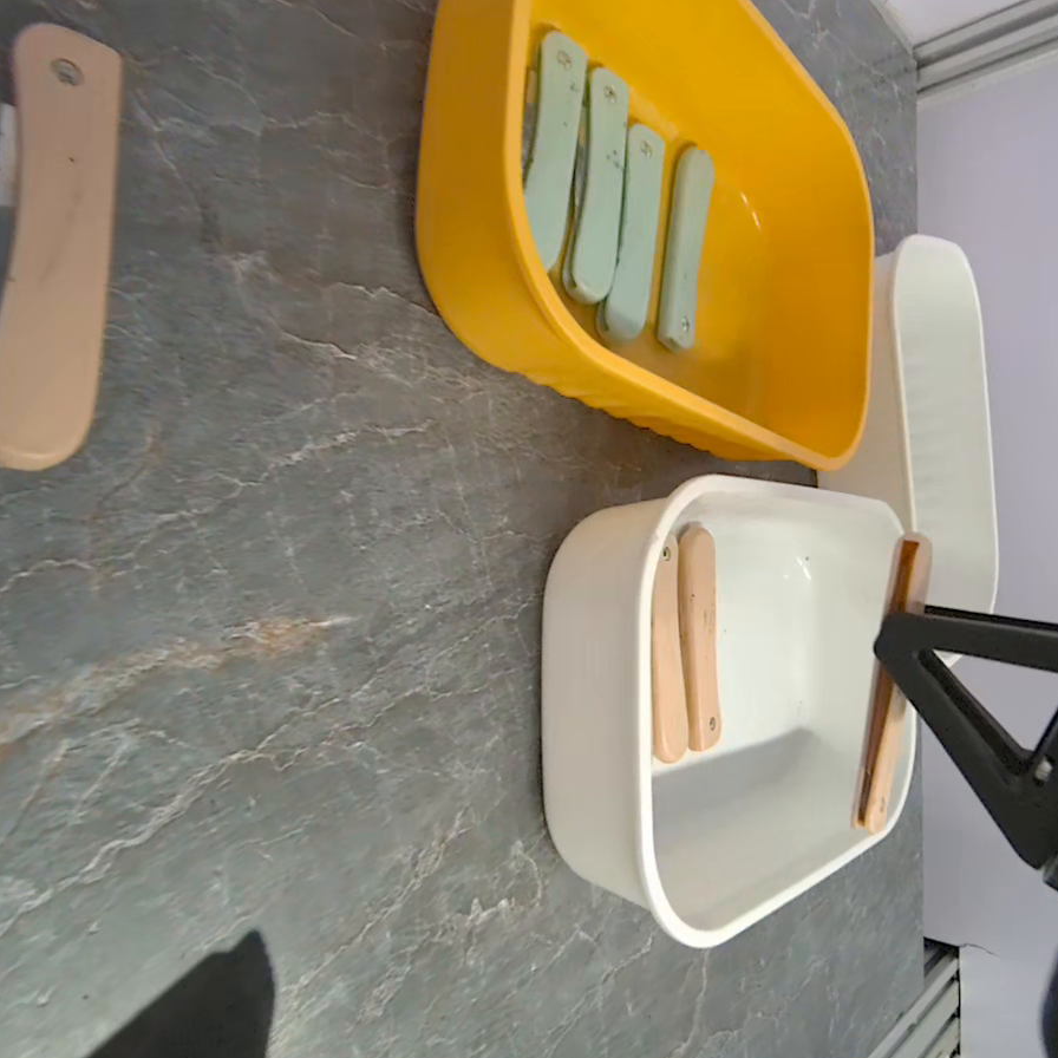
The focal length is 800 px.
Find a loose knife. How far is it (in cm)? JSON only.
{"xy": [45, 253], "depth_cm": 18.7}
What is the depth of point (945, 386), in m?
0.56
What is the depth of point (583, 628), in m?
0.29
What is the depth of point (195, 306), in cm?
22.0
